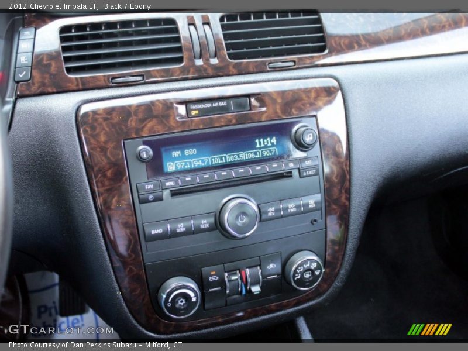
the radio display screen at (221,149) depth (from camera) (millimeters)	785
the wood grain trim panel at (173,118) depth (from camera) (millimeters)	774
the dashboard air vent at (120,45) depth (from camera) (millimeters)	778
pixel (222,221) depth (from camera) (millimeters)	781
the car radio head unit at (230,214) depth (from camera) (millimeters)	779
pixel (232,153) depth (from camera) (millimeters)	788
